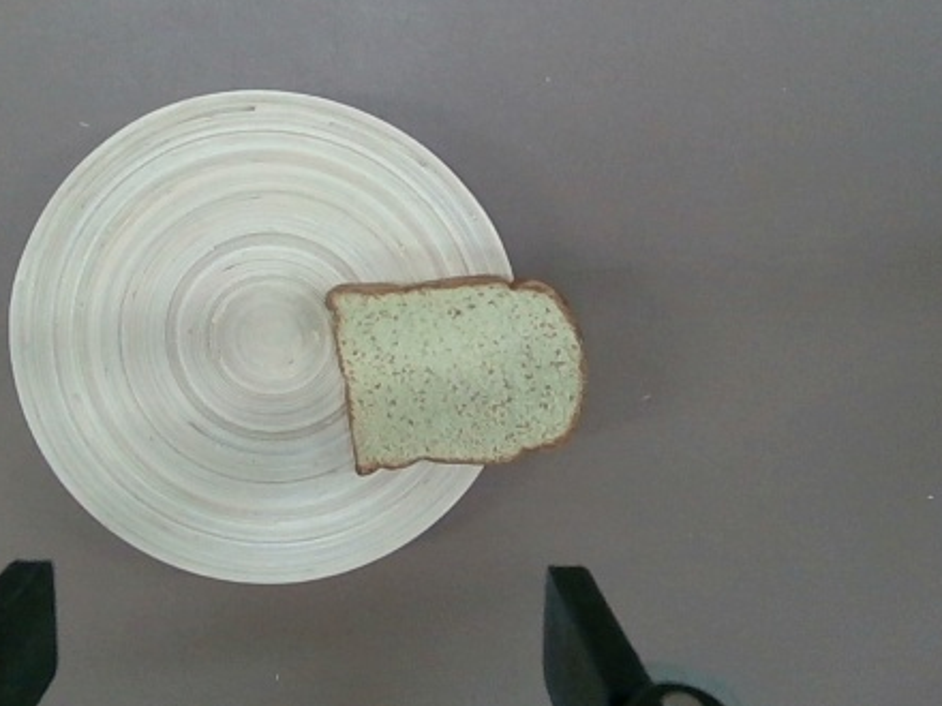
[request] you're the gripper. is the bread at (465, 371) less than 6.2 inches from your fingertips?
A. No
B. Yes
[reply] A
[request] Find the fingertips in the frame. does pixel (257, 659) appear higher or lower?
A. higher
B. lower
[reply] B
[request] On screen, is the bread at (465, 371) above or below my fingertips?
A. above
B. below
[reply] A
